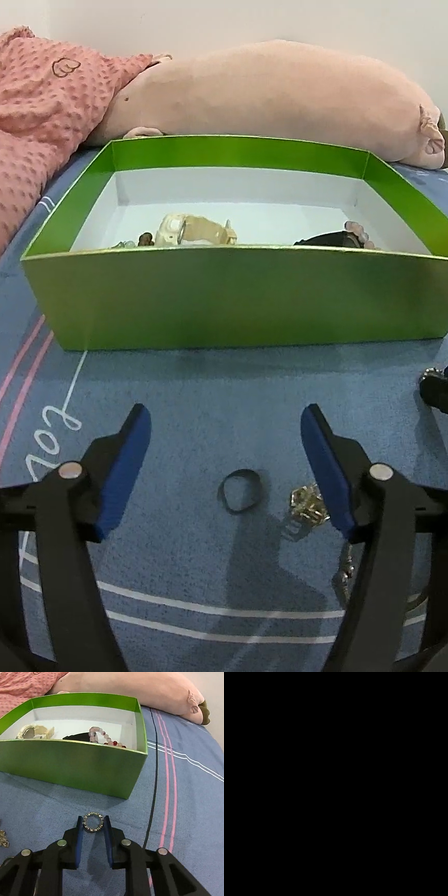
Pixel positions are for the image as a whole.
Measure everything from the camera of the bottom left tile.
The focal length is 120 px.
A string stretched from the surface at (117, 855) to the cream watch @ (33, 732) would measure 254 mm.
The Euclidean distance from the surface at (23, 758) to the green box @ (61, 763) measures 54 mm.
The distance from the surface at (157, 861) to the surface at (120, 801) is 91 mm.
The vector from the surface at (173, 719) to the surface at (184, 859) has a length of 445 mm.
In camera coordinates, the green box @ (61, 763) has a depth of 115 mm.
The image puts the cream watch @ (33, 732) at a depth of 192 mm.
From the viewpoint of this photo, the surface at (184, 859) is 109 mm away.
